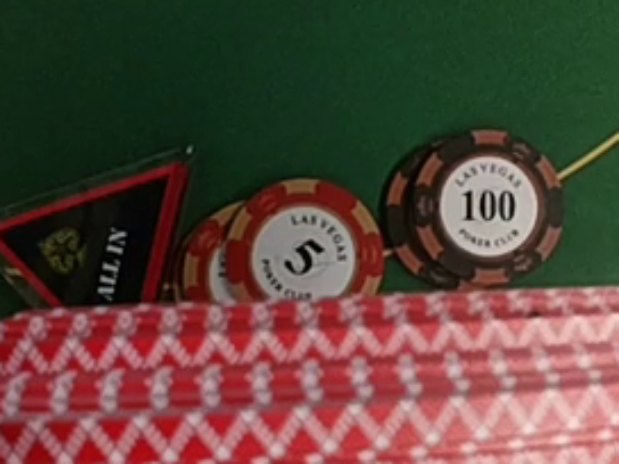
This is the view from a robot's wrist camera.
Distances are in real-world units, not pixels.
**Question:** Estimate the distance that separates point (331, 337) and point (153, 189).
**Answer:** Roughly 5.8 inches.

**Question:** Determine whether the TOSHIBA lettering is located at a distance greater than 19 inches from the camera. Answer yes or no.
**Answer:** I can't spot any TOSHIBA lettering.

